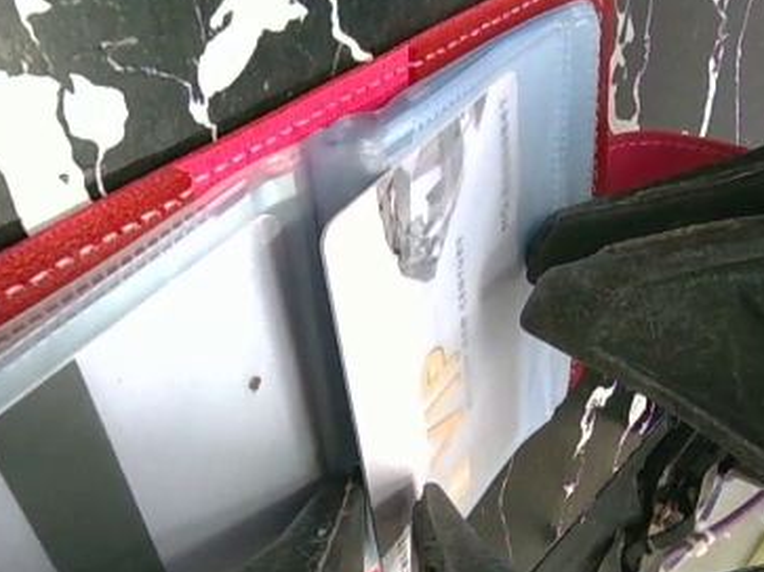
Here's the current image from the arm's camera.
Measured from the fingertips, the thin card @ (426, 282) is 4.2cm away.
